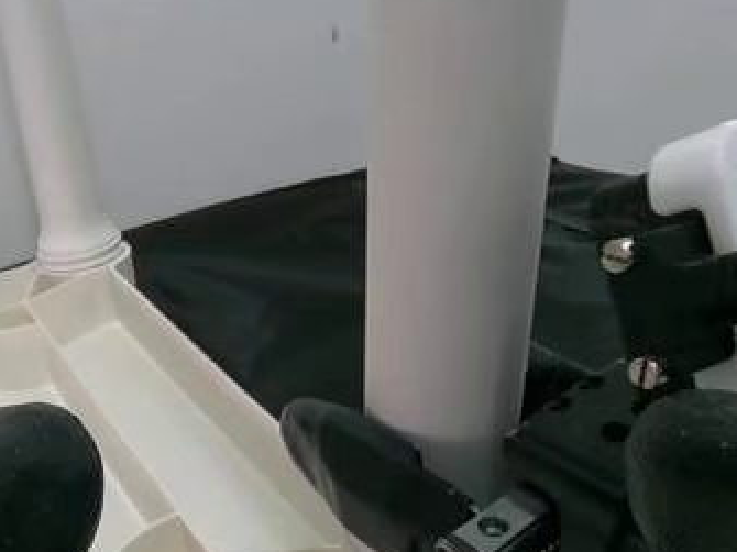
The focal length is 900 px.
<question>Figure out whether the spot at pixel [652, 359] or the spot at pixel [80, 245] is nearer the camera.</question>
<answer>the spot at pixel [652, 359]</answer>
<question>The spot at pixel [232, 544] vs the spot at pixel [509, 265]: is the first one nearer the camera? Write 1 for yes and 0 for no.</question>
<answer>0</answer>
<question>The spot at pixel [449, 51] is how far from the camera in cm?</question>
<answer>approximately 17.1cm</answer>
<question>What's the depth to the spot at pixel [698, 363] in cm?</question>
<answer>approximately 16.4cm</answer>
<question>How far are the spot at pixel [449, 51] and the spot at pixel [672, 179] from each other in cm?</question>
<answer>approximately 4.6cm</answer>
